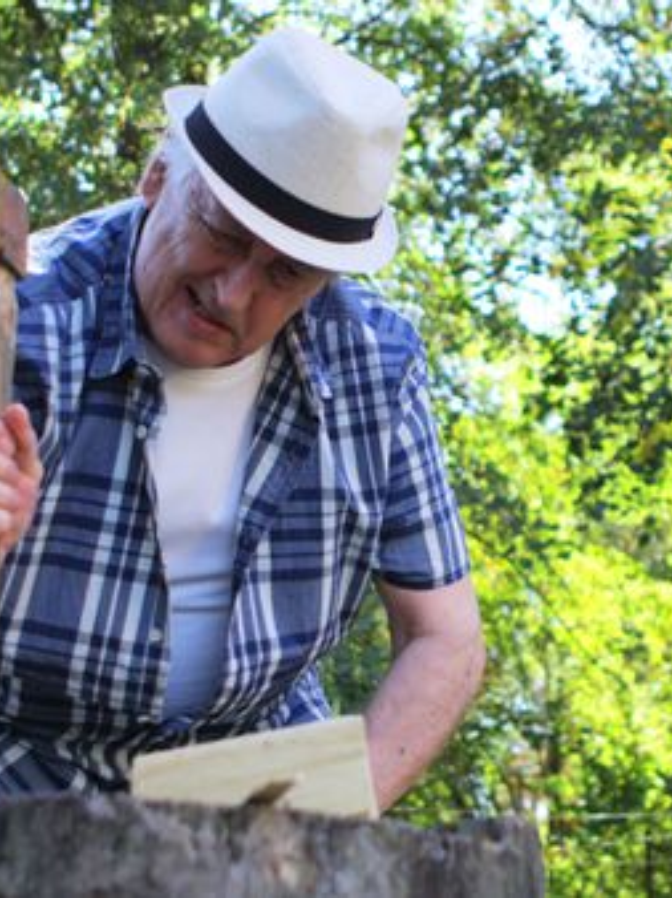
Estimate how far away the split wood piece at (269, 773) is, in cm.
255.1
